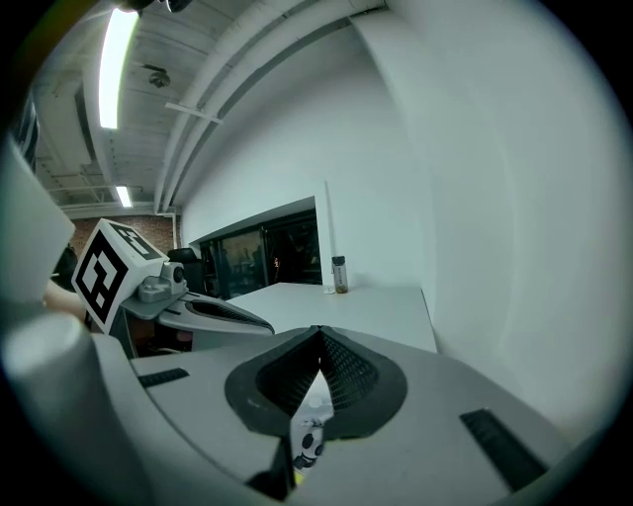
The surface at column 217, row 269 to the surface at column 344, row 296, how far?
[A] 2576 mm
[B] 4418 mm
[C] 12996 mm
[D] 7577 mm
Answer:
A
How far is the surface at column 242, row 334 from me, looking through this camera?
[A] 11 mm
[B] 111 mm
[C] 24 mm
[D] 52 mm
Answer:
B
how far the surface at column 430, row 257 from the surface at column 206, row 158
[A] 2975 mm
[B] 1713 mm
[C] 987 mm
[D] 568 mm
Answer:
A
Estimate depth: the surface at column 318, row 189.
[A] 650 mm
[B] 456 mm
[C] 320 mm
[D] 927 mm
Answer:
D
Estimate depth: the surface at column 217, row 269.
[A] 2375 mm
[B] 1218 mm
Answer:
A
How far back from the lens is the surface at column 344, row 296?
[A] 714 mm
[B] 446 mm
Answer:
A
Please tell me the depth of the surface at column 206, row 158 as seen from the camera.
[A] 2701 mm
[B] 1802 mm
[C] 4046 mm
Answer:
B
